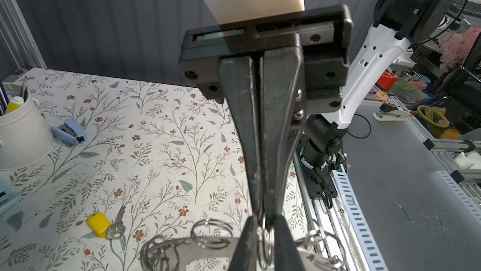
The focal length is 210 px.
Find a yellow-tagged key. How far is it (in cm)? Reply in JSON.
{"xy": [97, 221], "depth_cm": 35.1}
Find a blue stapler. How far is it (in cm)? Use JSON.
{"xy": [70, 133], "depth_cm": 43.8}
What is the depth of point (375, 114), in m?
0.779
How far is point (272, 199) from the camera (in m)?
0.096
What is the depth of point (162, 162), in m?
0.459
